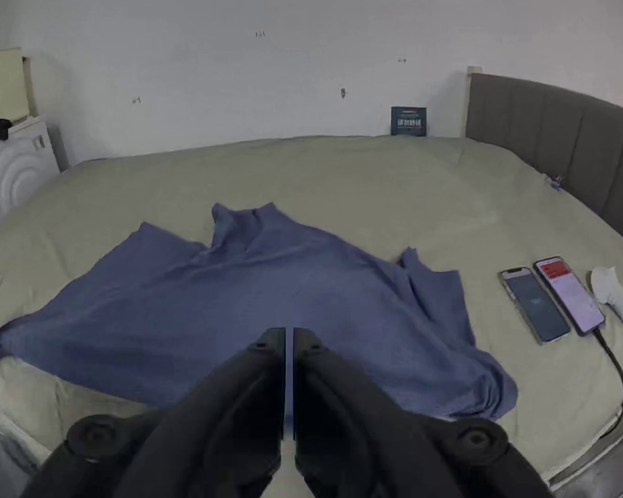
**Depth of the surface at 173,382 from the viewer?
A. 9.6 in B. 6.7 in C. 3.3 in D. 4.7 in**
A. 9.6 in

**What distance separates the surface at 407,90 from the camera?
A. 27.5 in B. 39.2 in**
B. 39.2 in

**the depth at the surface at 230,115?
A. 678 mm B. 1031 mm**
B. 1031 mm

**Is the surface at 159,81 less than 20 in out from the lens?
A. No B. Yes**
A. No

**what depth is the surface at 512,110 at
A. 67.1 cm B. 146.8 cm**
A. 67.1 cm

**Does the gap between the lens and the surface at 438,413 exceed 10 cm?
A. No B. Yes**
B. Yes

